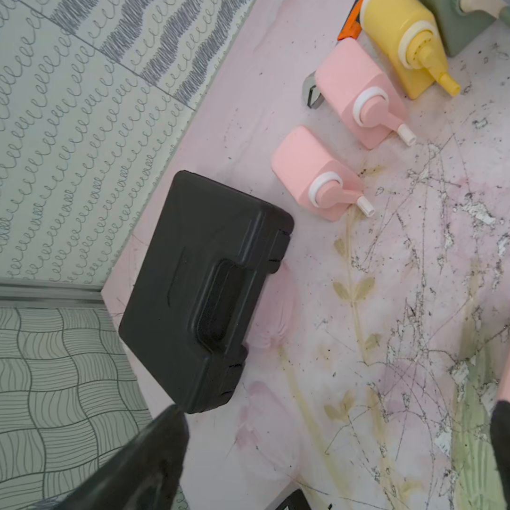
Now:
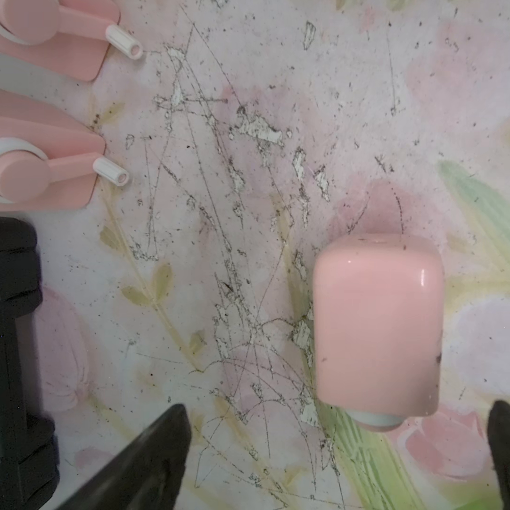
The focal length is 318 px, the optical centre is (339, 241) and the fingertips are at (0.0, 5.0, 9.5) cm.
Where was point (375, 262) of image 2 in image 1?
out of view
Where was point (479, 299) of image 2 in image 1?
out of view
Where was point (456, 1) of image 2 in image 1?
out of view
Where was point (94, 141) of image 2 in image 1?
[361, 185]
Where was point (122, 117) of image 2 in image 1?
[380, 175]
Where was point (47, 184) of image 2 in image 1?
[335, 202]
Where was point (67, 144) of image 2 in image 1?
[351, 183]
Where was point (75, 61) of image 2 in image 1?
[370, 137]
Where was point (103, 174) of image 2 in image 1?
[362, 207]
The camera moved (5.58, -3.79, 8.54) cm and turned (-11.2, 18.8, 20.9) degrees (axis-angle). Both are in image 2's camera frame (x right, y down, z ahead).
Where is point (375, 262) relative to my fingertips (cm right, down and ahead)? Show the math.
Same point in image 1: out of view, so can't triangulate
Depth by eye: about 12.3 cm
Right of the camera = (x - centre x) * depth / focal length = (375 - 339) * 12.3 / 318 = 1.4 cm
Down from the camera = (y - centre y) * depth / focal length = (262 - 241) * 12.3 / 318 = 0.8 cm
From the fingertips = (right, down, depth) - fingertips = (1.4, 0.8, 12.3) - (0.0, 5.0, 9.5) = (1.4, -4.2, 2.8) cm
Between the fingers? no
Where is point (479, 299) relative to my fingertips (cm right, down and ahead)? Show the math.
Same point in image 1: out of view, so can't triangulate
Depth by eye: about 19.1 cm
Right of the camera: about 8.4 cm
Down from the camera: about 3.3 cm
From the fingertips = (right, down, depth) - fingertips = (8.4, 3.3, 19.1) - (0.0, 5.0, 9.5) = (8.4, -1.7, 9.6) cm
Between the fingers? no
